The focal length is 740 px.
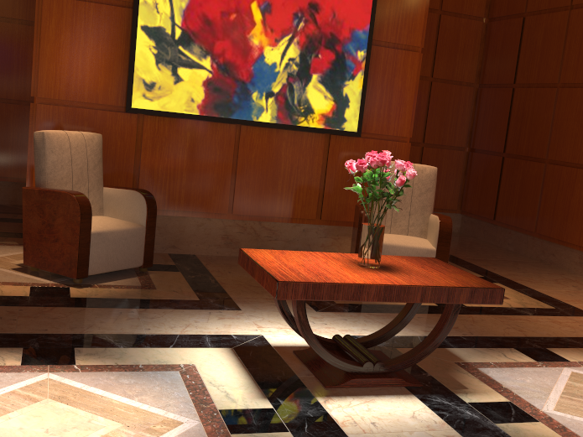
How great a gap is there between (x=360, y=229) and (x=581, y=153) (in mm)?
2940

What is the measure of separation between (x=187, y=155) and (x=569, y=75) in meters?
4.11

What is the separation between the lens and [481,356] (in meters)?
4.25

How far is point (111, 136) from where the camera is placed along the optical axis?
19.4 ft

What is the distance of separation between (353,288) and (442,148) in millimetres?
6248

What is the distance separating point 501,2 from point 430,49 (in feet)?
3.26

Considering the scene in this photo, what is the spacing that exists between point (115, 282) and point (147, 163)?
50.7 inches

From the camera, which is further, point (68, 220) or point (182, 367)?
point (68, 220)

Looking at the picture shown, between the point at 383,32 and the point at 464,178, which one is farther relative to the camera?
the point at 464,178

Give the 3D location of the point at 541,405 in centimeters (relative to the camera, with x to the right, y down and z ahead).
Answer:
(121, 91, 356)

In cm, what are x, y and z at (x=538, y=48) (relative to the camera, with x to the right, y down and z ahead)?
(272, -187, 812)

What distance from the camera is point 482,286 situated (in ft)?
11.8

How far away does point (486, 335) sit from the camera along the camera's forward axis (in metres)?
4.73

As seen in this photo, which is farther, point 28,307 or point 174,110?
point 174,110

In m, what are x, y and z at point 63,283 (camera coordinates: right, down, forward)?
(-1.49, 0.43, 4.91)

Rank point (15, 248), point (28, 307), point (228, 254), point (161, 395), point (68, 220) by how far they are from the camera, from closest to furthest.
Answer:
point (161, 395), point (28, 307), point (68, 220), point (15, 248), point (228, 254)

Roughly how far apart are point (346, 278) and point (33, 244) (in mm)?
2571

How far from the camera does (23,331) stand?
3.87m

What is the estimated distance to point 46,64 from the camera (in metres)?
5.69

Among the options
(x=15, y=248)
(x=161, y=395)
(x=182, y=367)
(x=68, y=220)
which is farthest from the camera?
(x=15, y=248)

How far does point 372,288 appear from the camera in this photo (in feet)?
11.1

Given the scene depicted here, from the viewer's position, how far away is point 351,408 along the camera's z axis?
328 centimetres

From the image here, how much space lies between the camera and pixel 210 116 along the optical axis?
6.06 m
